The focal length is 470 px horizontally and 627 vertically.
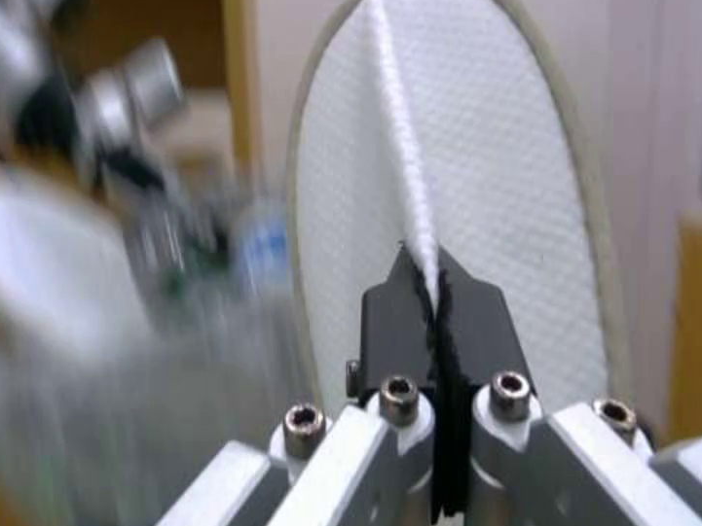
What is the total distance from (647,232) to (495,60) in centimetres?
98.1

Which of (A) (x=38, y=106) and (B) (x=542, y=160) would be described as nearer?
(B) (x=542, y=160)

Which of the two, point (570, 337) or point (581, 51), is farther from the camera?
point (581, 51)

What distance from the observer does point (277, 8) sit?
4.228 feet

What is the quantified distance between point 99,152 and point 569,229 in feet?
1.18

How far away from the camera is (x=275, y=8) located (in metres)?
1.29

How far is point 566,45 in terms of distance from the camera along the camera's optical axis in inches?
55.05

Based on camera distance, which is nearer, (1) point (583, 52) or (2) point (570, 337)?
(2) point (570, 337)

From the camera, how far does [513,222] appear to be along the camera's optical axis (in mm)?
157

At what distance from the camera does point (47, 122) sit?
0.39m

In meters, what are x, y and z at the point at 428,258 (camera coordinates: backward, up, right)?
(-0.130, 0.001, 0.022)

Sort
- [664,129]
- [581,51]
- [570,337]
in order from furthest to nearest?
[581,51], [664,129], [570,337]

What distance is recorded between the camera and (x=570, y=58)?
140.1 cm

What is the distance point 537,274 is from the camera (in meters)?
0.15

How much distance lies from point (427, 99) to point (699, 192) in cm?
90.6

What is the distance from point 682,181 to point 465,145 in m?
0.93

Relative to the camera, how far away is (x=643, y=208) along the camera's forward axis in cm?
97.4

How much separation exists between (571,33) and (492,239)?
4.888 feet

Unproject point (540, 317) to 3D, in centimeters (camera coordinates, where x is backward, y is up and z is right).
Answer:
(-14.9, -1.3, 6.1)

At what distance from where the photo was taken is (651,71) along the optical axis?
927 millimetres

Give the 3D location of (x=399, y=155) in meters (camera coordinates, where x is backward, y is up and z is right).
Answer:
(-0.155, 0.026, 0.016)

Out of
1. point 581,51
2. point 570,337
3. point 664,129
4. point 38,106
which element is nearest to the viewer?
point 570,337

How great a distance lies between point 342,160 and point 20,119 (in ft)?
1.07
